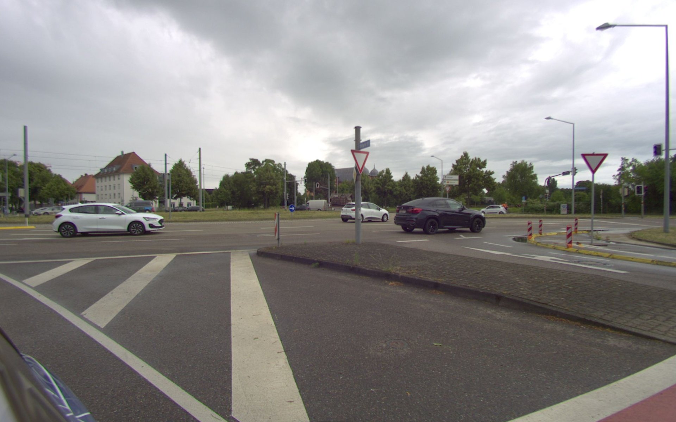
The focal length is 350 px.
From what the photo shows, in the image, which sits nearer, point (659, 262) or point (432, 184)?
point (659, 262)

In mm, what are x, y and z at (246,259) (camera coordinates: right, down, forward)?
(-2225, 1250, 9129)

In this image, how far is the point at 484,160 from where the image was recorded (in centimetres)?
5891

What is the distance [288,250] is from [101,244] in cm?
809

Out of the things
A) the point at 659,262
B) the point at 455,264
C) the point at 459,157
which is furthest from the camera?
the point at 459,157

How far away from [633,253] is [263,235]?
1315 cm

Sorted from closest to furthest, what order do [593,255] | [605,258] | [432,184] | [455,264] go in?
[455,264]
[605,258]
[593,255]
[432,184]

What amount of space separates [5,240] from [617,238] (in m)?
25.3

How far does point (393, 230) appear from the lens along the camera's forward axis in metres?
17.4

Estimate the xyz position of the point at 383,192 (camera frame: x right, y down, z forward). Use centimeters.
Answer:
(1108, -368, 7672)

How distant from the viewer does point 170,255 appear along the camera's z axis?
1006 centimetres

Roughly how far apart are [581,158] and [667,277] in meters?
7.38

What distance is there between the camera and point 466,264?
6834mm

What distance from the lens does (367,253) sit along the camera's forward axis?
8.73 meters

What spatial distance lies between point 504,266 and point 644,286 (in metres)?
1.98

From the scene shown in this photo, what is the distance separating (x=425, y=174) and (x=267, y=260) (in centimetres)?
6616

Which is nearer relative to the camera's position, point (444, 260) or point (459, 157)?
point (444, 260)

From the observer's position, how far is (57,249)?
461 inches

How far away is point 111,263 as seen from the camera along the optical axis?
28.9 feet

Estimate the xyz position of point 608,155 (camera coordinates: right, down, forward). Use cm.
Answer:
(969, -187, 1234)

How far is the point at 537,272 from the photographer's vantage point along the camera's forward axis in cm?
589

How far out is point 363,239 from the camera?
14197mm

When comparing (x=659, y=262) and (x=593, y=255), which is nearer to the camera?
(x=659, y=262)
